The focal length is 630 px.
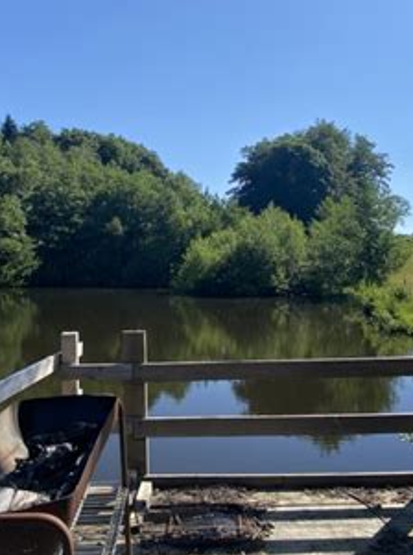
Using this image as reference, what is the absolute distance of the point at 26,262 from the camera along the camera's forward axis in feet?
137

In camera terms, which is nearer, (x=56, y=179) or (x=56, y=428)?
(x=56, y=428)

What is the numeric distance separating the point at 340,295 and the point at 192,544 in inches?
1081

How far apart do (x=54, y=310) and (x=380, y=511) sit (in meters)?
25.0

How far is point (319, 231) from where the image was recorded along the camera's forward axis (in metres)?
31.5

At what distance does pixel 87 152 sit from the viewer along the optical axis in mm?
60138

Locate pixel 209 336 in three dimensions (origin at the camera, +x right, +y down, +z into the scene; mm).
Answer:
(77, 1771, 19572)

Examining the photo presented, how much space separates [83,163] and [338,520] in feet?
164

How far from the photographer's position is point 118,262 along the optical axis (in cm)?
4318

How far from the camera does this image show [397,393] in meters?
11.6

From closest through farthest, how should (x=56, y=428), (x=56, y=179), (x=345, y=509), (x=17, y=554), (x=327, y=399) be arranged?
(x=17, y=554), (x=56, y=428), (x=345, y=509), (x=327, y=399), (x=56, y=179)

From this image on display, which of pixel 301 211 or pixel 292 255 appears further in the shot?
pixel 301 211

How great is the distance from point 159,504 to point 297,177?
51.4 meters

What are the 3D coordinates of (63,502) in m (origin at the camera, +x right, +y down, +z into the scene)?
(-0.38, 0.59, 1.71)

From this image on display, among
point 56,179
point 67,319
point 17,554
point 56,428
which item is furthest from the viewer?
point 56,179

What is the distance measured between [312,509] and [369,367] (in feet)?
2.93

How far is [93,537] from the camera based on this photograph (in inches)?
129

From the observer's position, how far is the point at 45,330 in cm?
2069

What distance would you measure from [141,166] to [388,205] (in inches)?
1555

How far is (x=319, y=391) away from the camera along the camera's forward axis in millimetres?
10721

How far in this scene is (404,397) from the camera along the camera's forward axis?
11.3 meters

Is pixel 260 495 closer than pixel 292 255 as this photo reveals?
Yes

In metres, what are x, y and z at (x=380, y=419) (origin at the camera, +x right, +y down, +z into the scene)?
(1.04, 0.84, 3.84)
